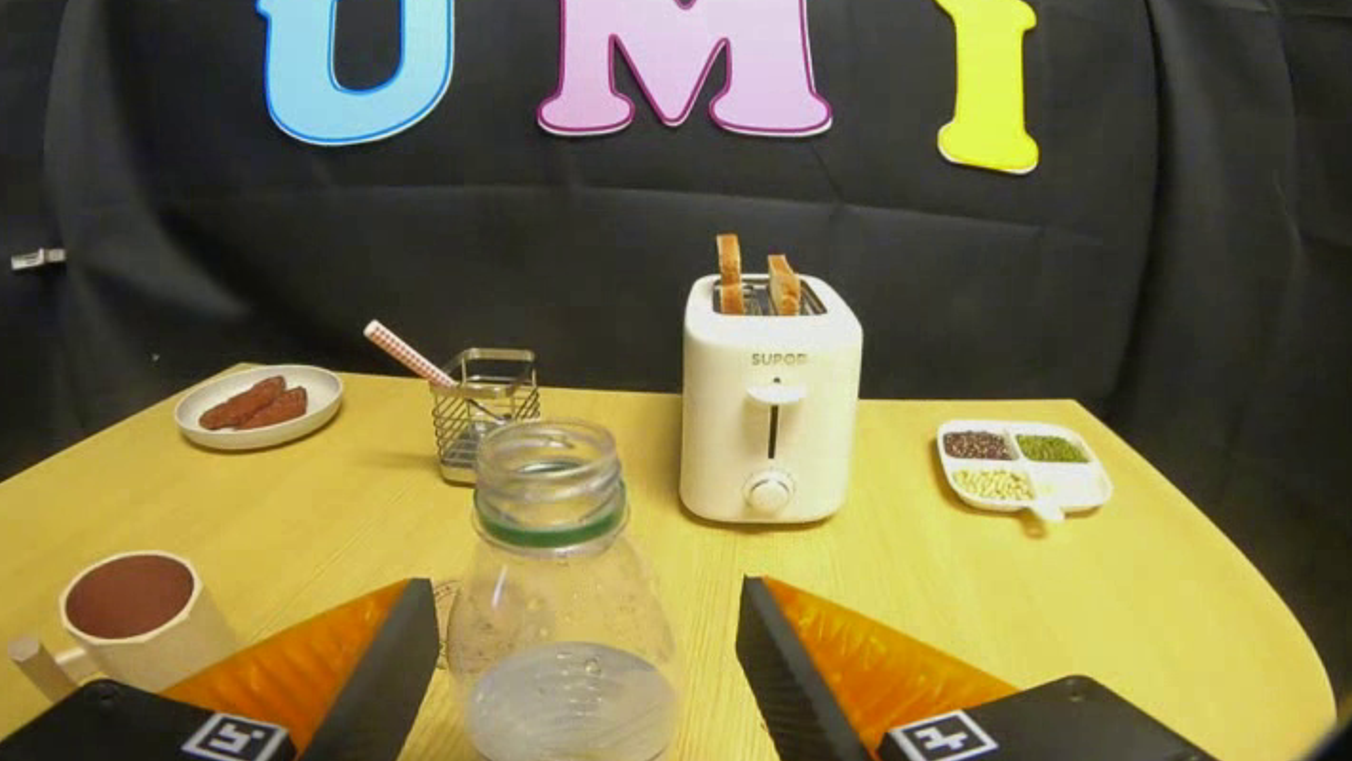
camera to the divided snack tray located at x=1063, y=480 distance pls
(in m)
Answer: 0.397m
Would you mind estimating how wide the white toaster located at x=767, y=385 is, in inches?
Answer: 4.6in
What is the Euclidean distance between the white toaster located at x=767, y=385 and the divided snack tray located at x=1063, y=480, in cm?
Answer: 29.1cm
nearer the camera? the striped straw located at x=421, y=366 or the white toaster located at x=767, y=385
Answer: the white toaster
